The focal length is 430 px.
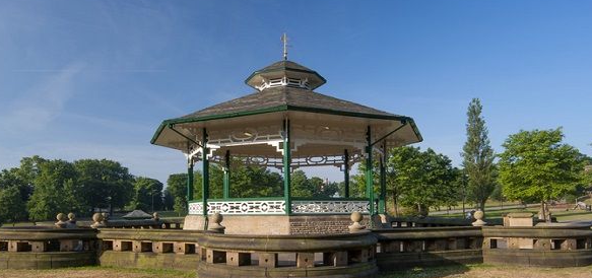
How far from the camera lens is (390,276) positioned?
1210cm

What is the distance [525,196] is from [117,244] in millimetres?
37048

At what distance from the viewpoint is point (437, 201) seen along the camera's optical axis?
156 ft

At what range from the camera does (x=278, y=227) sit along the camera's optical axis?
15151 millimetres

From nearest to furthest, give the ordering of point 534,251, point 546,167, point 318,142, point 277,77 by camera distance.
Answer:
point 534,251
point 318,142
point 277,77
point 546,167

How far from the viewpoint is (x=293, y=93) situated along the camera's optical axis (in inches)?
741

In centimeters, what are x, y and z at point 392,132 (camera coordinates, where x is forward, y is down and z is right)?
(1807, -28, 408)

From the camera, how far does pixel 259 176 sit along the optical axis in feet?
186

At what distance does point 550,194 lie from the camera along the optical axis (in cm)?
3827

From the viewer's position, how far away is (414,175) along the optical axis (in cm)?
4656

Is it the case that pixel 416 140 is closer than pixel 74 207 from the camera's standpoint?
Yes

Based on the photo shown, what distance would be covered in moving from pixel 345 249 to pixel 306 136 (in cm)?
648

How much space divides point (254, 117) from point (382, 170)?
26.8 ft

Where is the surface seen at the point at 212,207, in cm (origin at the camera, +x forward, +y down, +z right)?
(1692, 274, -333)

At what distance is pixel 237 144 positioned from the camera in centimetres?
1677

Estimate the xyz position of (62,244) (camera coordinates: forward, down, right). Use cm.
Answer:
(1435, 358, -796)

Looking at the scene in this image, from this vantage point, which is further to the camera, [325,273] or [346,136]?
[346,136]

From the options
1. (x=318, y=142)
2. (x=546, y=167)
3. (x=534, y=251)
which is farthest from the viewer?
(x=546, y=167)

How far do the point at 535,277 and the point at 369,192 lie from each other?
7050mm

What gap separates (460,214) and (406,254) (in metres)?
63.3

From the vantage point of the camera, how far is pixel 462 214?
232 ft

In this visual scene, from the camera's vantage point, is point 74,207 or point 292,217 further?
point 74,207

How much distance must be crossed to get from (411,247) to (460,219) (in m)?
7.56
